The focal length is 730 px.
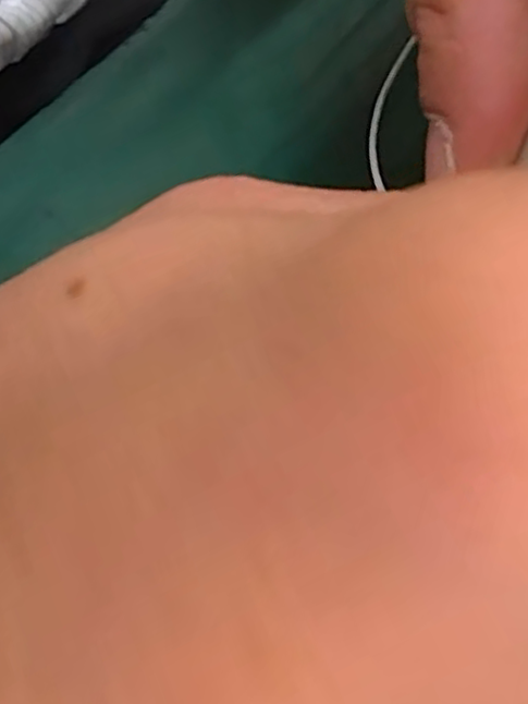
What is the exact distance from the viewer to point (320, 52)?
0.196 metres

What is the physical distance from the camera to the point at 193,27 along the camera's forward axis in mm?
195

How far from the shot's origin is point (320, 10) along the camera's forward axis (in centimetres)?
19.8

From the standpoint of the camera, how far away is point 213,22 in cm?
19.7

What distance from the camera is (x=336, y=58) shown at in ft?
0.639

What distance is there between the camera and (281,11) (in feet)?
0.653
